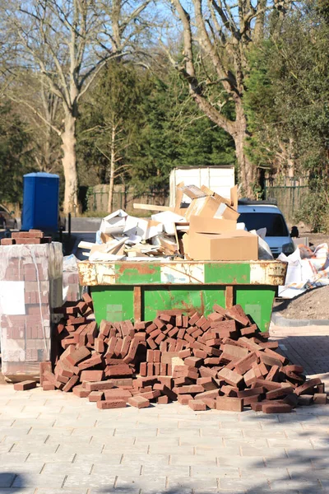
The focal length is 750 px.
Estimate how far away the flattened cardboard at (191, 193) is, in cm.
953.9
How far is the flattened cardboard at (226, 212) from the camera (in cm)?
878.9
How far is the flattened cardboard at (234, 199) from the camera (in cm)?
919.5
